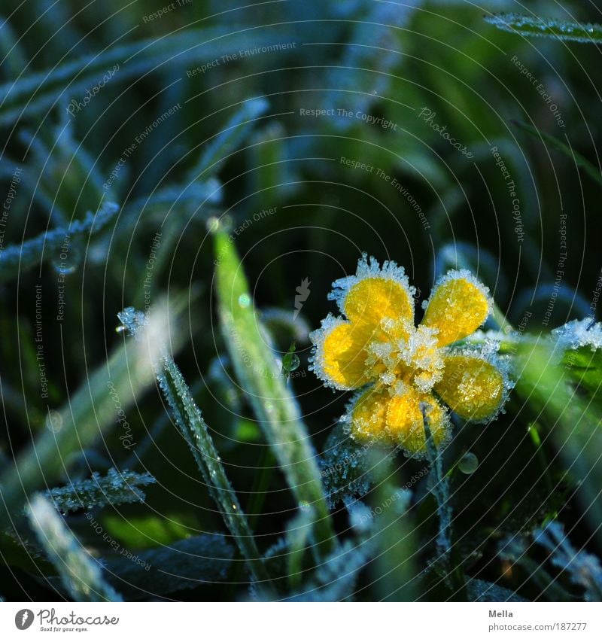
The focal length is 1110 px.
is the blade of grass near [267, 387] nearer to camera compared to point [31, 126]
Yes.
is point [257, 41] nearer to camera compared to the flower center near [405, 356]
No.
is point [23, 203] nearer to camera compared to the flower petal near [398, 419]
No.
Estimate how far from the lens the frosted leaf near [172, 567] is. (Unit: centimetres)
The camera is 11.9 centimetres from the frosted leaf near [172, 567].
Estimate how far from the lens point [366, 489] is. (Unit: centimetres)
Roughly 11.8 centimetres.
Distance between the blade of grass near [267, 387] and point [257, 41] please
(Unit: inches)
Around 2.4 inches.
